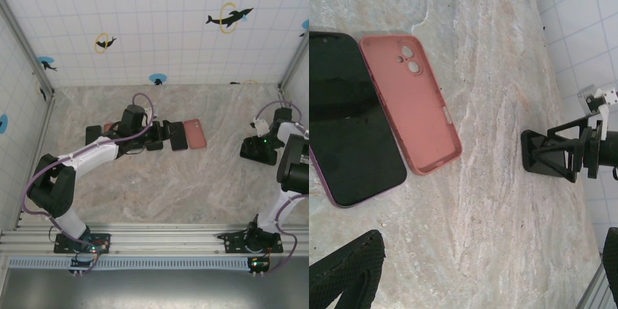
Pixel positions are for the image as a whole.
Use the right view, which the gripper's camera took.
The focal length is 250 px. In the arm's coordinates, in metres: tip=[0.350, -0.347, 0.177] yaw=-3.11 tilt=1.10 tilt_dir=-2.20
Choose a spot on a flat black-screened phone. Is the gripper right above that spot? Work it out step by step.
Flat black-screened phone: pixel (343, 123)
Where the gripper would land: (332, 239)
Offset right in the picture ≈ -0.009 m (measured parallel to the ground, though from here the point appears right of the landing spot)
Offset up in the picture ≈ 0.094 m
Picture right, in the arm's axes = (cos(yaw), sin(yaw)) = (cos(-3.11), sin(-3.11)) = (-1.000, -0.032)
Picture up, in the arm's axes = (-sin(yaw), cos(yaw)) = (0.032, -1.000)
Move = offset right · picture right + offset up · picture up = -0.009 · (-1.000, -0.032) + 0.094 · (0.032, -1.000) = (0.012, -0.094) m
New position = tip + move = (0.350, -0.347) + (0.012, -0.094) = (0.362, -0.441) m
Distance to move = √(0.012² + (-0.094)²) = 0.095 m
Lined up (within 0.02 m)? 0.095 ≥ 0.02, so no
